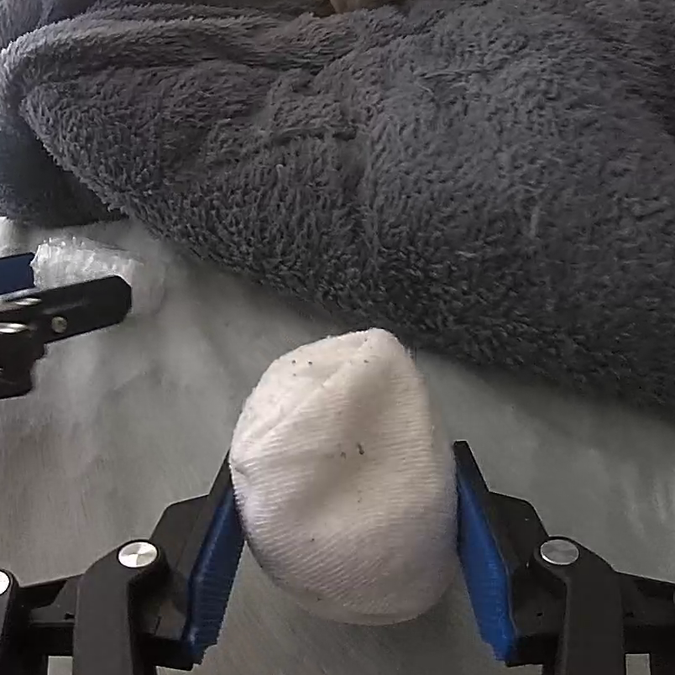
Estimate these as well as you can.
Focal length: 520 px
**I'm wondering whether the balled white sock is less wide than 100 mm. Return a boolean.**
True

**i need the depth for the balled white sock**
The balled white sock sits about 97 mm away.

